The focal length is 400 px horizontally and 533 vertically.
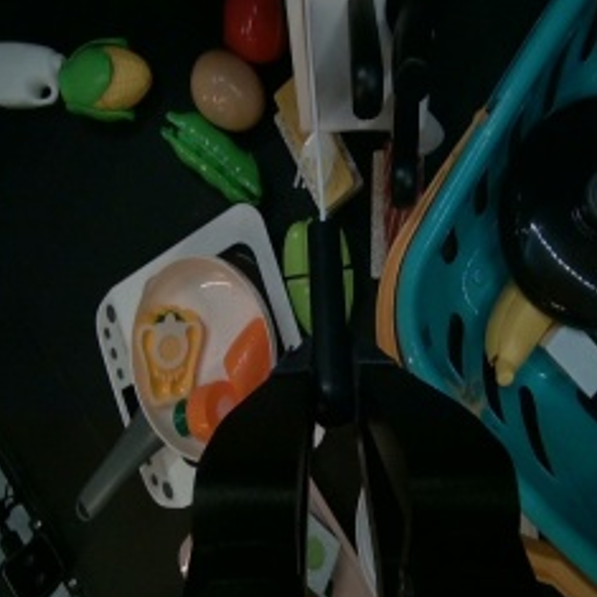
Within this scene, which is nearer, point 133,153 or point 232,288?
point 232,288

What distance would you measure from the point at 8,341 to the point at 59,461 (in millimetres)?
103

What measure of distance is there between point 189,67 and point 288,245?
0.472 ft

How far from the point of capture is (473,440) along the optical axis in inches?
3.10

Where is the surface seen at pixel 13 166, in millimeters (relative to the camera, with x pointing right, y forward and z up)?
(-273, 378, 95)

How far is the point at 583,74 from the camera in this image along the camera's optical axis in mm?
257

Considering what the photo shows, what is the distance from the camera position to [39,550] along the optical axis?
0.38m

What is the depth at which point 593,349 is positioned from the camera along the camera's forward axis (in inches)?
9.55

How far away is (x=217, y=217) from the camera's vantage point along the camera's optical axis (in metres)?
0.30

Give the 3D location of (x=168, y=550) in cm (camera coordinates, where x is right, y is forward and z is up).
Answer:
(-11.8, 35.7, -17.2)

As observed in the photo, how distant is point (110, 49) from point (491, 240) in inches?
12.04

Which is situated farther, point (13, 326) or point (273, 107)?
point (13, 326)

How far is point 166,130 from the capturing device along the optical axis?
12.02 inches

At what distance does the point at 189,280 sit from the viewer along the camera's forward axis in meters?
0.29

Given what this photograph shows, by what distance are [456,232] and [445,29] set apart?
0.358ft

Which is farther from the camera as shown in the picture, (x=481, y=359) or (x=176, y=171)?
(x=176, y=171)

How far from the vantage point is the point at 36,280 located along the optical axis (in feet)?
1.24
